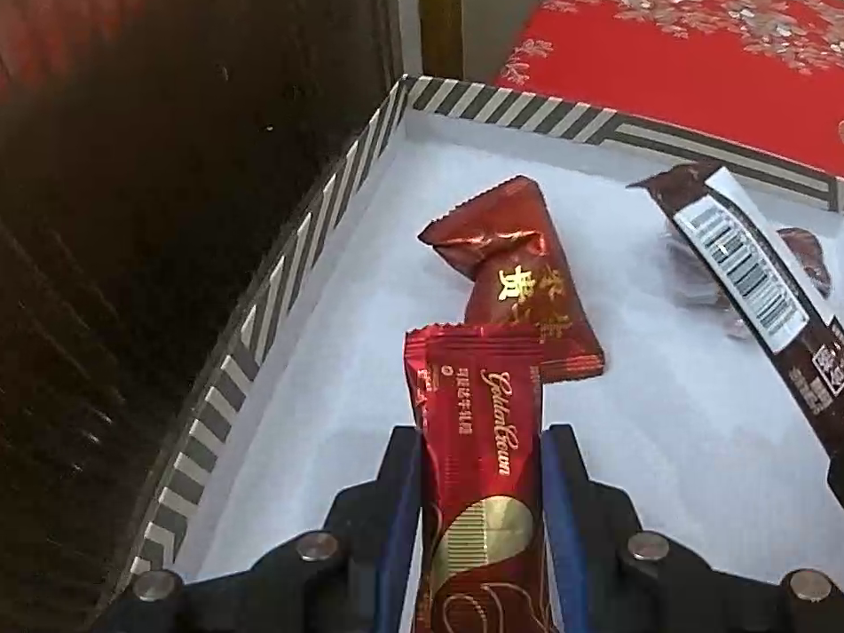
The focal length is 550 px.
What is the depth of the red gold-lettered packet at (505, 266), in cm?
19.1
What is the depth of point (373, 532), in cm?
8.4
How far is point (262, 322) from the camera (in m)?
0.164
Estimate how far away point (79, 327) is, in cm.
26.5
